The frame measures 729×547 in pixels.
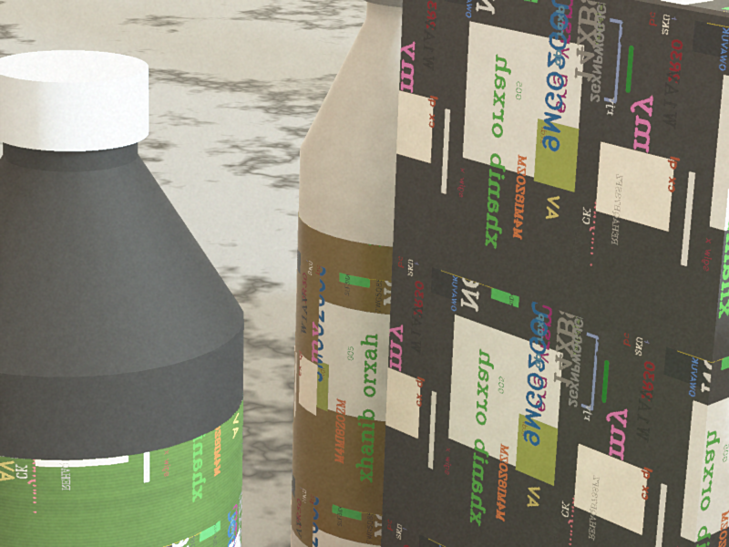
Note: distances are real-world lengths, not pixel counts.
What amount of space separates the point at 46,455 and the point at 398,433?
127mm

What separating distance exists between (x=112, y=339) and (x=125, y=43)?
2.998ft

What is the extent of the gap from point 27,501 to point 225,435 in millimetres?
41

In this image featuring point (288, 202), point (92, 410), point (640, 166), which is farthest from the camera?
point (288, 202)

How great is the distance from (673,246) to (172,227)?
0.102 m

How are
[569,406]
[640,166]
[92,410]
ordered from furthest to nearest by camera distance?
[569,406] > [640,166] > [92,410]

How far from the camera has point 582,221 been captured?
401mm

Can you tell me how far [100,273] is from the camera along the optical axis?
0.351m

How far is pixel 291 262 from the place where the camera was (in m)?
0.799

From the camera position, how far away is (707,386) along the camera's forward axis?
1.262ft

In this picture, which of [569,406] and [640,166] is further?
[569,406]

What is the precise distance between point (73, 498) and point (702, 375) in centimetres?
13.0

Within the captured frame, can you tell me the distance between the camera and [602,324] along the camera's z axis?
402 millimetres

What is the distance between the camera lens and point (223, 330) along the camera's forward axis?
0.365m

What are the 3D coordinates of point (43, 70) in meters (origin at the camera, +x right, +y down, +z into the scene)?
(-0.061, -0.038, 0.356)

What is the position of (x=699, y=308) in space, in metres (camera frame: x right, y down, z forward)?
(0.068, 0.007, 0.382)

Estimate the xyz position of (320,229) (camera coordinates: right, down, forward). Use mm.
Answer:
(-11, -11, 479)

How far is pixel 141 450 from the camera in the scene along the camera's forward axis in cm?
35.3

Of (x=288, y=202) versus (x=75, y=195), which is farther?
(x=288, y=202)

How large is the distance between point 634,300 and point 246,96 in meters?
0.726

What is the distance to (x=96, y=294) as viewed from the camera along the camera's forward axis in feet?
1.146

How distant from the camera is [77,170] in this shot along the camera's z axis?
354 millimetres
